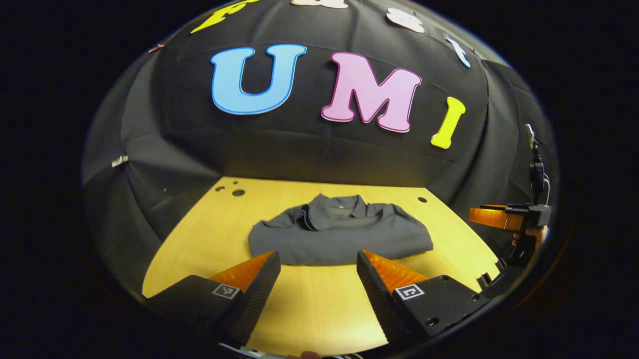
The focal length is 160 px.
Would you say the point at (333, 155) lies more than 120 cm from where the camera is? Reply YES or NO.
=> NO
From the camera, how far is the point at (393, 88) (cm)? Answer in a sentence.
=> It's about 44.6 cm away.
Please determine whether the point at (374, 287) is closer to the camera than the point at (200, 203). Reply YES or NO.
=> YES
